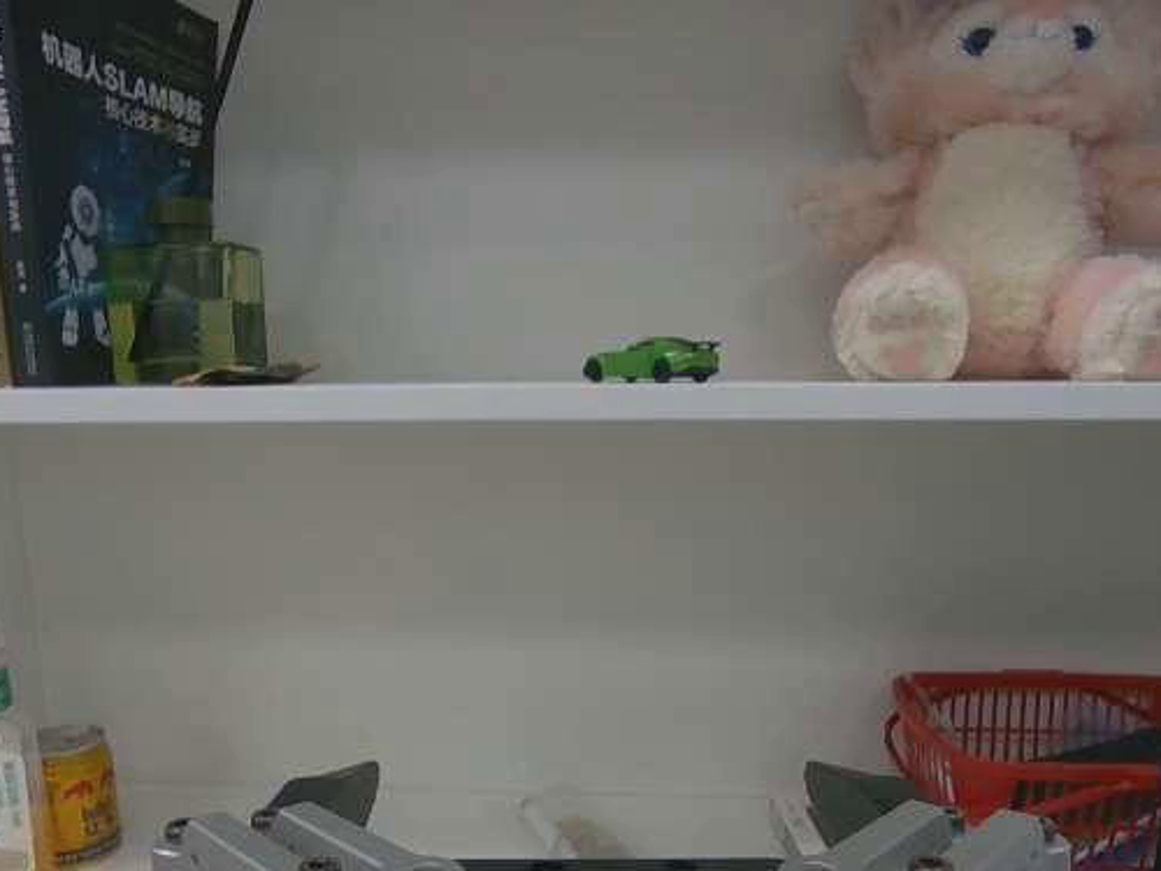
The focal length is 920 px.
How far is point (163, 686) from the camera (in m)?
0.782
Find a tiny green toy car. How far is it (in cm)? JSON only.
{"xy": [660, 358], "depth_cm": 49.3}
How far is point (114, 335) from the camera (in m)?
0.592
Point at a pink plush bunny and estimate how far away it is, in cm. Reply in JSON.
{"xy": [994, 203], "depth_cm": 53.2}
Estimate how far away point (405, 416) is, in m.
0.478
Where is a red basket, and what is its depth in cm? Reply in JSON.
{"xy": [974, 721], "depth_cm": 72.0}
